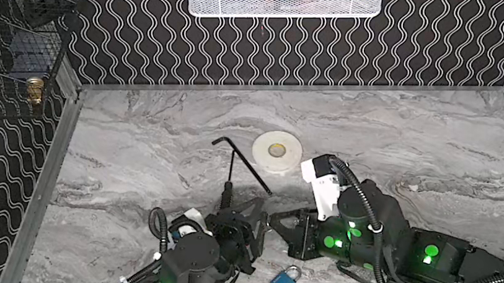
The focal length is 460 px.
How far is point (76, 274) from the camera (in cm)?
91.3
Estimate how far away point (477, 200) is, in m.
1.019
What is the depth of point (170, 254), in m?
0.575
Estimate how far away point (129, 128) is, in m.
1.143
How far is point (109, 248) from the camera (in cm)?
93.9
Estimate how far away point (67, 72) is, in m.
1.193
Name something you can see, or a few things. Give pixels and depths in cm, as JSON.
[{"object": "brass padlock in basket", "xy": [35, 84], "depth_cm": 82.5}, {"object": "black wire basket", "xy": [5, 49], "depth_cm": 94.7}]
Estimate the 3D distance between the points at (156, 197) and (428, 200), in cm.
59.8
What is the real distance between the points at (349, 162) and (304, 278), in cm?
30.1
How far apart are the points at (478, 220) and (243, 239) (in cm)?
57.4
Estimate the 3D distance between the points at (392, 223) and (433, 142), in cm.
65.7
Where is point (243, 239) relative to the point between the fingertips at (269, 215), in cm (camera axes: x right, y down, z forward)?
-3.9, 2.8, -4.1
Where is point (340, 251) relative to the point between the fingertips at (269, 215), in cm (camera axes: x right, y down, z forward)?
9.2, 2.8, -10.8
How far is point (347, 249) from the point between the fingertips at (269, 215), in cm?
15.5
